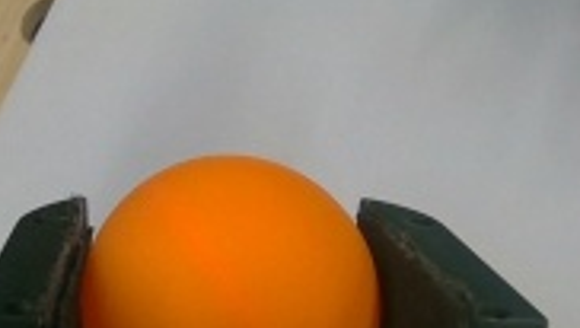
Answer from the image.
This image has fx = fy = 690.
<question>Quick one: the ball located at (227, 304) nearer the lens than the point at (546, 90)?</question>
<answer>yes</answer>
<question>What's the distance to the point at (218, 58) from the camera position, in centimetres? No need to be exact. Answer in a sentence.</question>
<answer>Seen from the camera, the point at (218, 58) lies at a depth of 45 centimetres.</answer>
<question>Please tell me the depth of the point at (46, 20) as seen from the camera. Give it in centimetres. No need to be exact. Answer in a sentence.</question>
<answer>The point at (46, 20) appears at a camera distance of 48 centimetres.</answer>
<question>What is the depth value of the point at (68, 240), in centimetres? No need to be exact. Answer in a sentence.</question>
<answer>The depth of the point at (68, 240) is 9 centimetres.</answer>
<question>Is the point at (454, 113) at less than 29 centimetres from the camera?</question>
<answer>no</answer>
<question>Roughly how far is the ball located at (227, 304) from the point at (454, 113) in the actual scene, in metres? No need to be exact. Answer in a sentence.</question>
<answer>Measured point to point, the ball located at (227, 304) and the point at (454, 113) are 0.35 metres apart.</answer>
